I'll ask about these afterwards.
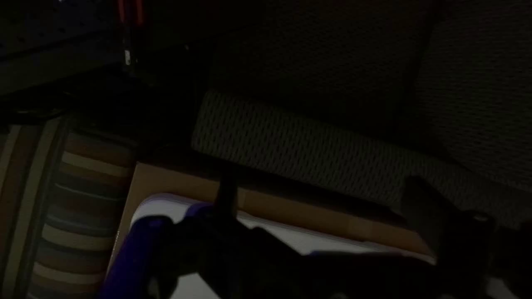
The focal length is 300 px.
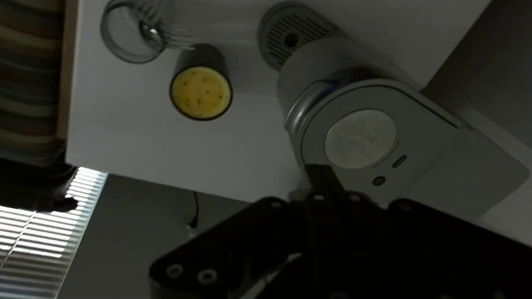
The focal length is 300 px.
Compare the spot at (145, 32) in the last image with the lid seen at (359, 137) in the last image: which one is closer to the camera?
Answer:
The lid seen at (359, 137) in the last image
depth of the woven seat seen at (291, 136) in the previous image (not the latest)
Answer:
About 57.8 centimetres
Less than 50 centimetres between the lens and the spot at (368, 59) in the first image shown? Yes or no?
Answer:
No
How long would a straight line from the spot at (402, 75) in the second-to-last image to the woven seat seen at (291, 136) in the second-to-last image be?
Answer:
About 31.9 centimetres
